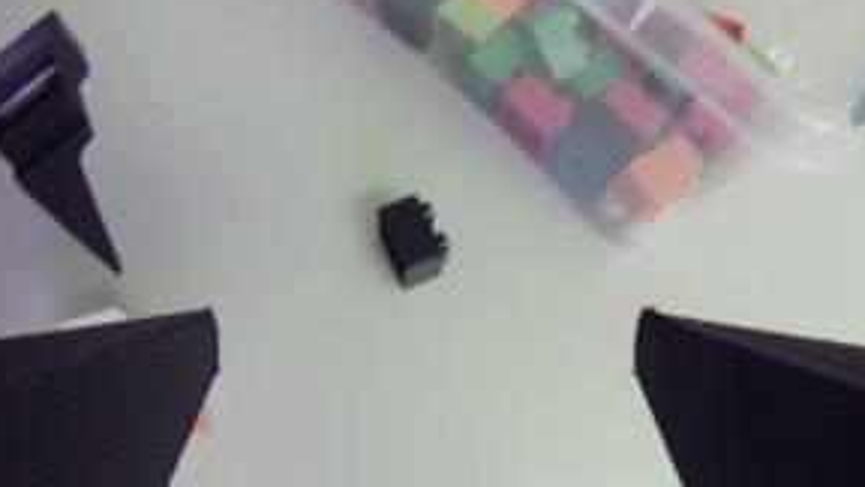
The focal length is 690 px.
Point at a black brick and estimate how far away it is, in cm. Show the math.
Position in the image: (412, 235)
Edge pixels: (393, 202), (431, 277)
Size in the image = √((431 - 393)² + (277 - 202)²) = 84 px
Actual size ≈ 3.7 cm
Distance from the camera = focal length × actual size / size in the image = 690 × 3.7 / 84 = 30.4 cm
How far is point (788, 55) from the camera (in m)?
0.339
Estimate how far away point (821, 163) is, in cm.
16.9
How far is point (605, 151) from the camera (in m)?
0.281
